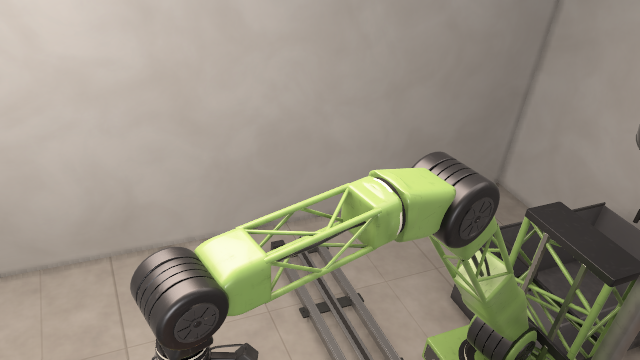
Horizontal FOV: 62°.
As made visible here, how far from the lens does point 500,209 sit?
3.432 m

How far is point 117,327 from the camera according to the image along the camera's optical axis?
2349 millimetres

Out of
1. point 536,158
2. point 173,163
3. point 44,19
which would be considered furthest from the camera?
point 536,158

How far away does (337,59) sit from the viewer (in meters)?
2.643

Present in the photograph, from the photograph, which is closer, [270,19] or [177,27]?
[177,27]

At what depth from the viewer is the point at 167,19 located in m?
2.204

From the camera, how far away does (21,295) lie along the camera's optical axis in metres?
2.446

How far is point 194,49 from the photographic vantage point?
7.607 feet

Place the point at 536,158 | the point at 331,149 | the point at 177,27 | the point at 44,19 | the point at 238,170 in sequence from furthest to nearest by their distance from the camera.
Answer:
the point at 536,158 > the point at 331,149 > the point at 238,170 > the point at 177,27 > the point at 44,19

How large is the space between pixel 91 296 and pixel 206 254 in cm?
212.7

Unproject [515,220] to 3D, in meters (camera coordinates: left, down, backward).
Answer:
(-1.225, 0.254, -3.345)

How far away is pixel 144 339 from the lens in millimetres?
2309

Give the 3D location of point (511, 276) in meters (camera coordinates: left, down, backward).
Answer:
(-0.389, 0.196, -1.084)

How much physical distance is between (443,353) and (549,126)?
2215 mm

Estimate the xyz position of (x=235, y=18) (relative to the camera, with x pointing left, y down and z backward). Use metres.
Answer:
(0.367, -0.702, -2.320)

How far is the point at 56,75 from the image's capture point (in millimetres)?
2144

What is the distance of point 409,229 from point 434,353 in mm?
839

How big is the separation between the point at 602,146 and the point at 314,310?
181.1 centimetres

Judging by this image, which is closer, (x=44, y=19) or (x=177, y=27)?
(x=44, y=19)

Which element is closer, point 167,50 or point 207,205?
point 167,50

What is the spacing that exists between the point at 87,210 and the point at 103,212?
0.073 metres

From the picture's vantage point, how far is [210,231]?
2.896 m

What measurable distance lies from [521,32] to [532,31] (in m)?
0.082
